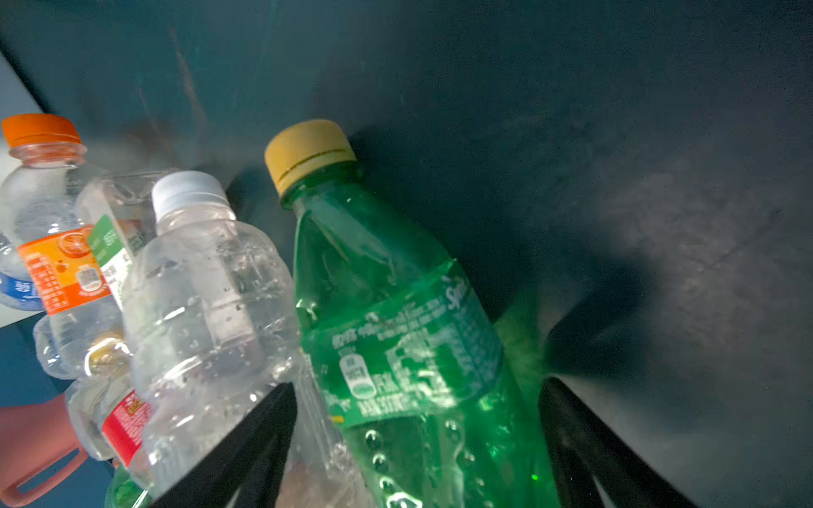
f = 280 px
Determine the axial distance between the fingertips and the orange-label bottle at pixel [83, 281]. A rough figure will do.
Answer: 8 centimeters
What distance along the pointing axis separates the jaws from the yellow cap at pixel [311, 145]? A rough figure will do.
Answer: 3 centimeters
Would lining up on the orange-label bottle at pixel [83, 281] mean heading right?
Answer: No
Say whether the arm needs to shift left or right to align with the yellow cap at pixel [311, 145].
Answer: Left
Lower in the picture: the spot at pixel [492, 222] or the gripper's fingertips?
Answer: The gripper's fingertips
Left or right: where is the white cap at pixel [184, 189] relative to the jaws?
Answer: Left
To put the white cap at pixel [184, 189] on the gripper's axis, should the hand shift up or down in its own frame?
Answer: Up
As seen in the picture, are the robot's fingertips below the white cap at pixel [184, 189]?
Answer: Yes
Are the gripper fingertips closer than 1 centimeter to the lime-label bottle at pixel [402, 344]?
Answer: No
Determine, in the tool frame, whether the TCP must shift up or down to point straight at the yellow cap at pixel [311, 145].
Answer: Up
